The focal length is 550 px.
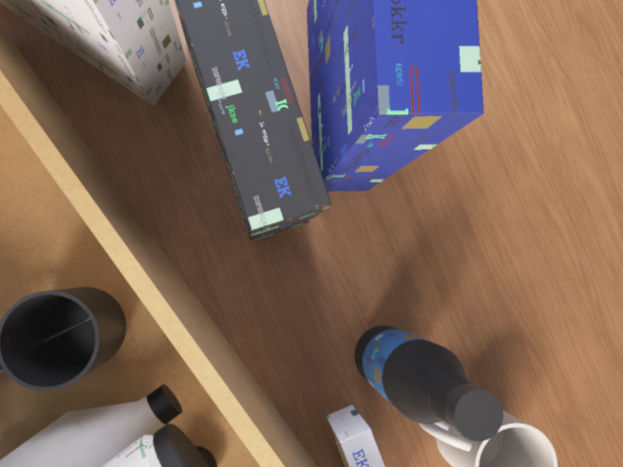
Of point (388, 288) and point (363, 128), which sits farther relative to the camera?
point (388, 288)

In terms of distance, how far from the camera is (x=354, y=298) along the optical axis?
0.56 meters

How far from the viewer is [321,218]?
21.97 inches

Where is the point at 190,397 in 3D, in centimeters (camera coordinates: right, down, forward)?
(-11.5, 15.6, 52.9)

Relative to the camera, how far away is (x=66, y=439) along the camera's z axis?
0.44 m

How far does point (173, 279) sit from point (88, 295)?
7.1cm

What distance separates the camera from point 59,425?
0.45 m

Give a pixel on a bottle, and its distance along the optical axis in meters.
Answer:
[426, 383], 0.380 meters

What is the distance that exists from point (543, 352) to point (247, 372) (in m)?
0.31

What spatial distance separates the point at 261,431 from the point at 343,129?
0.702ft

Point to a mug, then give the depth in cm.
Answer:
(503,462), 54.1 cm

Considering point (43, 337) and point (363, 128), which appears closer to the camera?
point (363, 128)

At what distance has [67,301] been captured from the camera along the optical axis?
20.40 inches

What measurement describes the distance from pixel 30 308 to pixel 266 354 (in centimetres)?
21.5

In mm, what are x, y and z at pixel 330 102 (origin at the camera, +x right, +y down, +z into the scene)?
(15, -102, 432)

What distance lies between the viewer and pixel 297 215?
394 mm

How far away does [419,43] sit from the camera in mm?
283

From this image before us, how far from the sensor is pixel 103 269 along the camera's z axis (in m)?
0.53

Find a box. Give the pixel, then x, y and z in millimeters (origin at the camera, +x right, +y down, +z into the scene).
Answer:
(389, 58), at (40, -89, 281)
